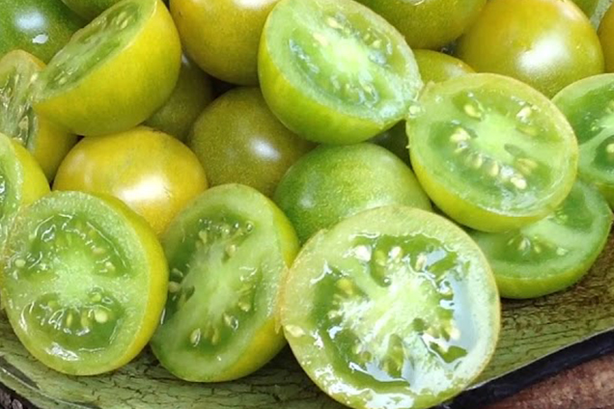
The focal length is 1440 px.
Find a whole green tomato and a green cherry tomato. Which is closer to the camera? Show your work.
Whole green tomato: pixel (244, 142), depth ≈ 28.0 cm
Green cherry tomato: pixel (392, 310), depth ≈ 24.4 cm
Depths: 24.4 < 28.0
Closer to the camera: green cherry tomato
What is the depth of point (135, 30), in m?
0.267
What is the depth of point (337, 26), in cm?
26.9
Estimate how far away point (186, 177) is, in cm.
27.5
